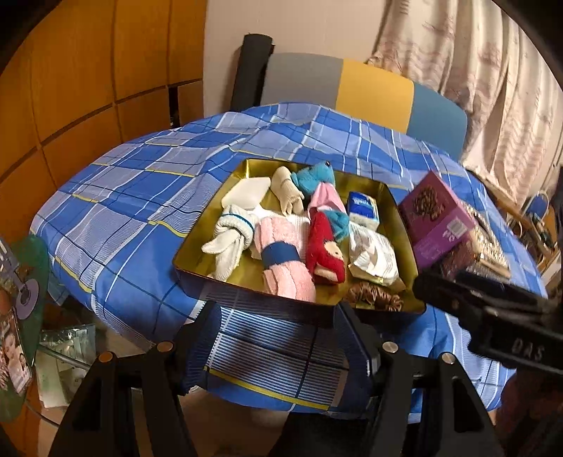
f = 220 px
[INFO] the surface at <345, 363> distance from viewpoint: 0.195 m.
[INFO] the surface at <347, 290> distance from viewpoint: 0.254 m.
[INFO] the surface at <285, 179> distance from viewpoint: 0.332 m.
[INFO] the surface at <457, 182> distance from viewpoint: 0.554 m.
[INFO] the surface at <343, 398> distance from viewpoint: 0.174 m.
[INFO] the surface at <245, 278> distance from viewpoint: 0.258 m.
